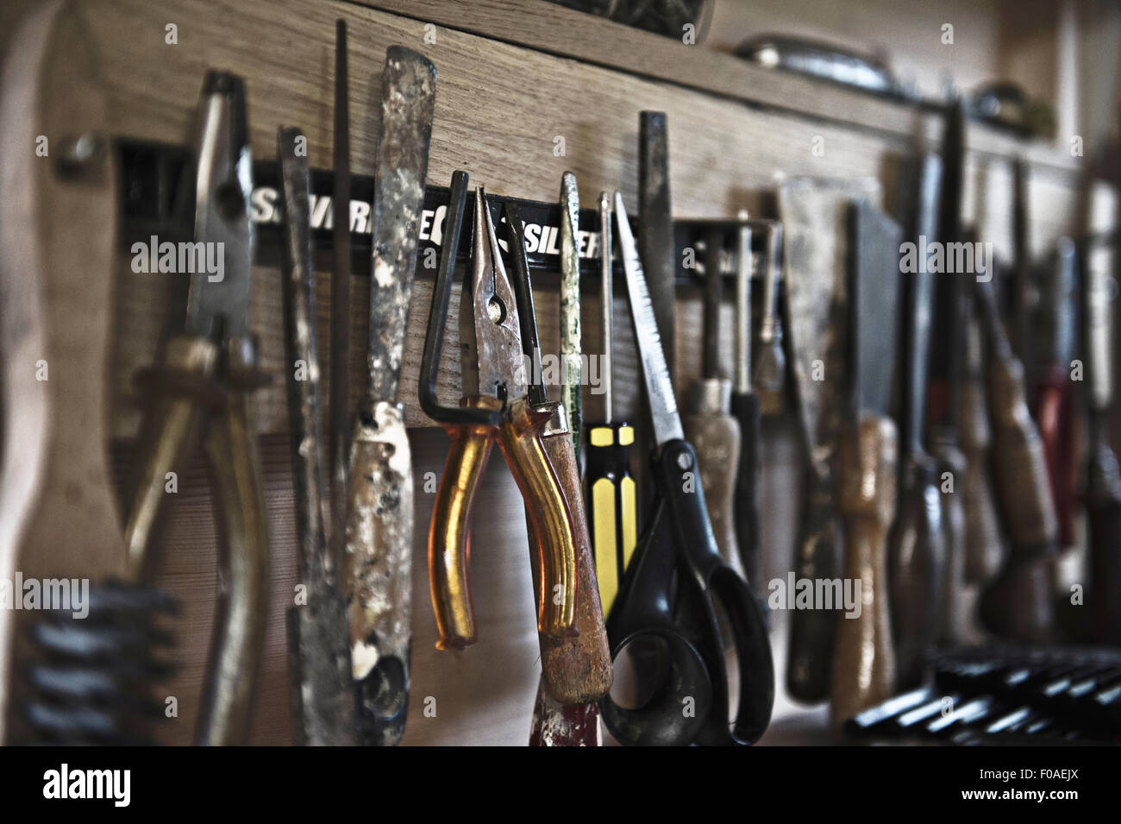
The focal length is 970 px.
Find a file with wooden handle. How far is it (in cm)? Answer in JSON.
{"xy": [867, 465], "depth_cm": 46.9}
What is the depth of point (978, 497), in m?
0.56
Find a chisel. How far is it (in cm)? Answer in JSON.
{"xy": [388, 416], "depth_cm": 33.0}
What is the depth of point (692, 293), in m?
0.45
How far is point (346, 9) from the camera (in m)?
0.35
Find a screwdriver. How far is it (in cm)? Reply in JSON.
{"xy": [609, 461], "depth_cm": 37.9}
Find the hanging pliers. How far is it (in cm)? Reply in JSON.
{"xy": [216, 408], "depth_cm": 29.6}
